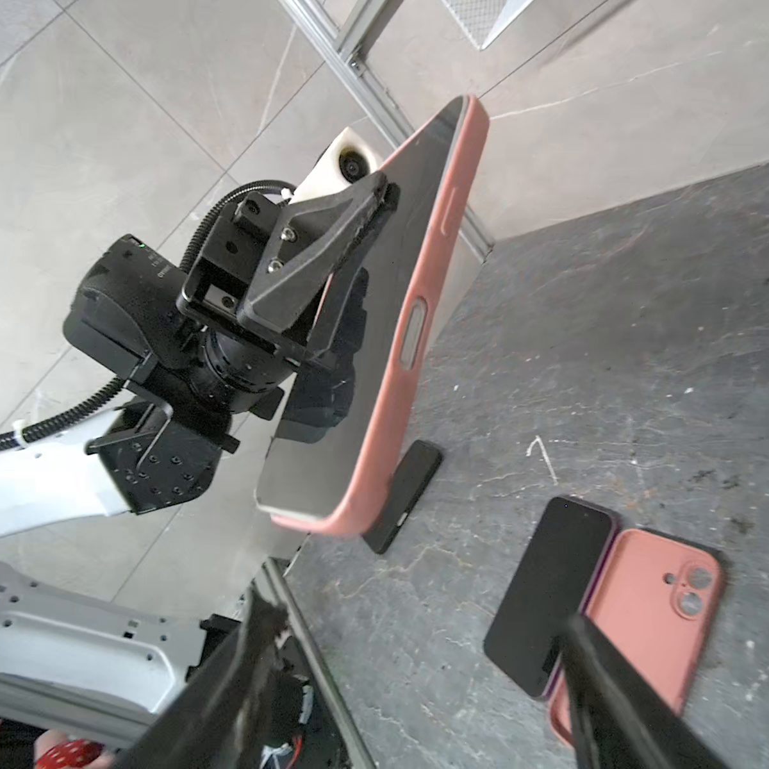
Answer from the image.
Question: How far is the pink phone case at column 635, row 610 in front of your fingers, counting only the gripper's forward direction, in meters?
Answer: 0.148 meters.

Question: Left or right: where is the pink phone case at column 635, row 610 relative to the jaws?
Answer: Right.

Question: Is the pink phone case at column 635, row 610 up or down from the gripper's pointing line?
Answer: Down.

